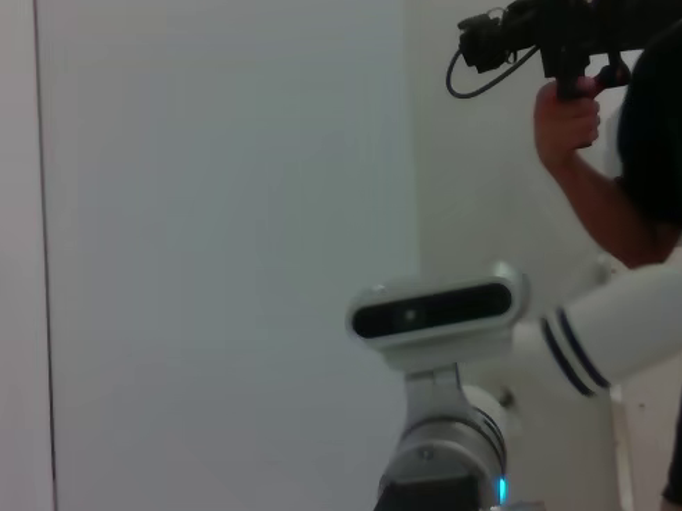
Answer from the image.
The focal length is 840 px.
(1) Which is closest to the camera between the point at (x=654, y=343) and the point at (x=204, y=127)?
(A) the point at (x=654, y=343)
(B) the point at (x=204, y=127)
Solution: A
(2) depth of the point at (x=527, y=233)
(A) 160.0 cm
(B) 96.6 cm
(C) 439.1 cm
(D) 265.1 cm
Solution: A
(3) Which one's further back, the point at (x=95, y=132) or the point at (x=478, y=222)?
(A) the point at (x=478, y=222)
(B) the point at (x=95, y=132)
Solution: A
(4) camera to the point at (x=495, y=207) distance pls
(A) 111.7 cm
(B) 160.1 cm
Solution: B
